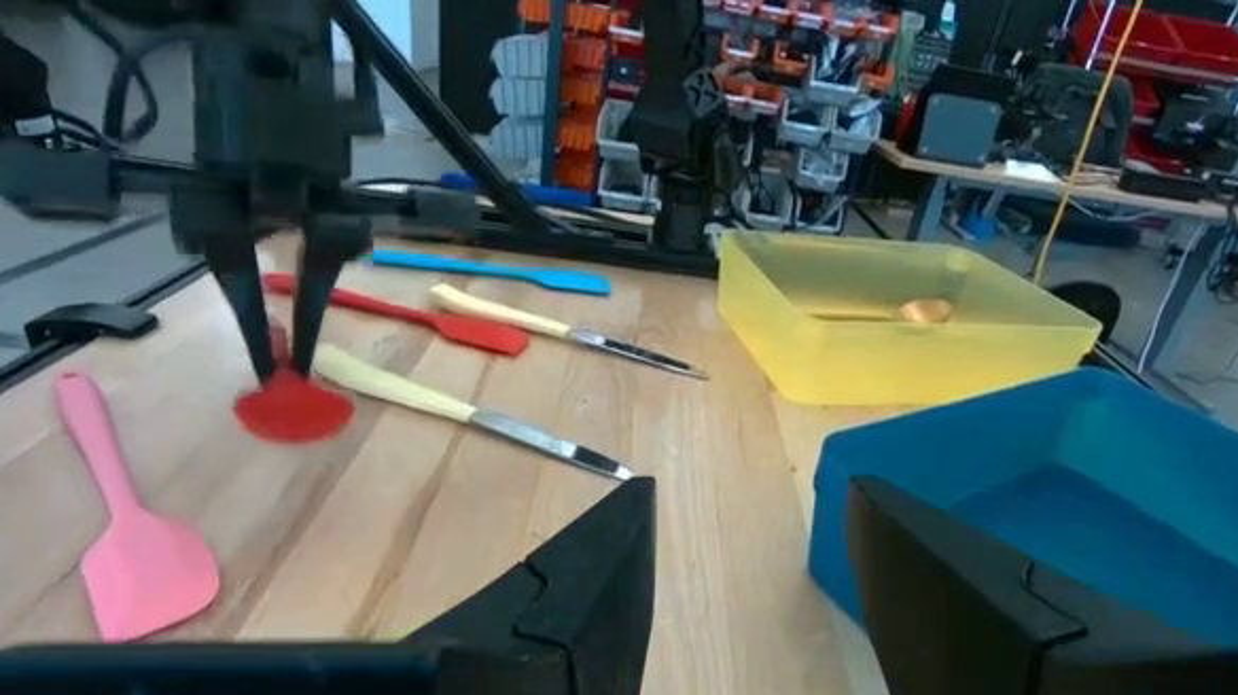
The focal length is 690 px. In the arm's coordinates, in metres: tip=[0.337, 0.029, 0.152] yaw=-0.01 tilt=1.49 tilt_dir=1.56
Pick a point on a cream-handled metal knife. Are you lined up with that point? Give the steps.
Cream-handled metal knife: at (361, 378)
Going straight down, the gripper lands: below the picture
Error right in the picture ≈ -0.186 m
Error up in the picture ≈ 0.272 m
Picture right, in the arm's axes = (cos(yaw), sin(yaw)) = (cos(-0.01), sin(-0.01)) = (1.000, -0.010)
Picture up, in the arm's axes = (-sin(yaw), cos(yaw)) = (0.010, 1.000)
Move = error right × picture right + error up × picture up = -0.186 × (1.000, -0.010) + 0.272 × (0.010, 1.000) = (-0.183, 0.274) m
New position = tip + move = (0.337, 0.029) + (-0.183, 0.274) = (0.154, 0.303) m
Length of the move = √((-0.183)² + 0.274²) = 0.329 m
Lined up (within 0.02 m)? 0.329 ≥ 0.02, so no
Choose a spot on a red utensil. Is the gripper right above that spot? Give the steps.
Red utensil: at (497, 337)
Going straight down, the gripper lands: below the picture
Error right in the picture ≈ -0.128 m
Error up in the picture ≈ 0.357 m
Picture right, in the arm's axes = (cos(yaw), sin(yaw)) = (cos(-0.01), sin(-0.01)) = (1.000, -0.010)
Picture up, in the arm's axes = (-sin(yaw), cos(yaw)) = (0.010, 1.000)
Move = error right × picture right + error up × picture up = -0.128 × (1.000, -0.010) + 0.357 × (0.010, 1.000) = (-0.124, 0.358) m
New position = tip + move = (0.337, 0.029) + (-0.124, 0.358) = (0.213, 0.387) m
Length of the move = √((-0.124)² + 0.358²) = 0.379 m
Lined up (within 0.02 m)? 0.379 ≥ 0.02, so no
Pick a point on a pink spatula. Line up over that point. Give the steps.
Pink spatula: at (149, 564)
Going straight down, the gripper lands: below the picture
Error right in the picture ≈ -0.207 m
Error up in the picture ≈ 0.121 m
Picture right, in the arm's axes = (cos(yaw), sin(yaw)) = (cos(-0.01), sin(-0.01)) = (1.000, -0.010)
Picture up, in the arm's axes = (-sin(yaw), cos(yaw)) = (0.010, 1.000)
Move = error right × picture right + error up × picture up = -0.207 × (1.000, -0.010) + 0.121 × (0.010, 1.000) = (-0.206, 0.123) m
New position = tip + move = (0.337, 0.029) + (-0.206, 0.123) = (0.131, 0.152) m
Length of the move = √((-0.206)² + 0.123²) = 0.240 m
Lined up before moving (within 0.02 m)? 0.240 ≥ 0.02, so no
